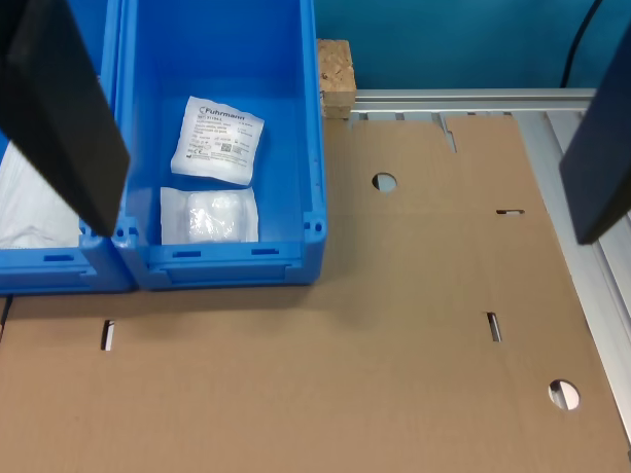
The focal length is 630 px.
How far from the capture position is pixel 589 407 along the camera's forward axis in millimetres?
494

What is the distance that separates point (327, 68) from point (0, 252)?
0.356 meters

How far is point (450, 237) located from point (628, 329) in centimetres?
16.6

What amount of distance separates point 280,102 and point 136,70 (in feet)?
0.555

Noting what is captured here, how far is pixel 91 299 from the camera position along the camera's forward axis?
0.524 metres

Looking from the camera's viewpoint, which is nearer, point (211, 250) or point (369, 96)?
point (211, 250)

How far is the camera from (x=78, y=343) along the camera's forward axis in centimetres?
50.1

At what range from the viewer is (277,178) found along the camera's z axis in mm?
591

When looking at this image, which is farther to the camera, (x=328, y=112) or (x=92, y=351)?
(x=328, y=112)

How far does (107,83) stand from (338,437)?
314 millimetres

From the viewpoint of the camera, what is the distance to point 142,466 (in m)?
0.450

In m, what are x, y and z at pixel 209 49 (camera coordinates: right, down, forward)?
(-0.102, -0.180, 0.617)

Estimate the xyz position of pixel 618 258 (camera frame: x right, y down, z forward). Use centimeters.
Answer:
(27.6, 2.0, 58.2)

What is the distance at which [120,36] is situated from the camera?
509mm

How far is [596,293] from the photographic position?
1.831 ft

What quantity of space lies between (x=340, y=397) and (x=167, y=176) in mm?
252

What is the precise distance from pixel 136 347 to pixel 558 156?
1.478 feet

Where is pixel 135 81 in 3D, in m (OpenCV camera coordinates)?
(-0.142, -0.122, 0.505)

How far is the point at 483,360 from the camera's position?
1.680ft

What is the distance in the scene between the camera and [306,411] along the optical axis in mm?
479

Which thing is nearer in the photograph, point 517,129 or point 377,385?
point 377,385
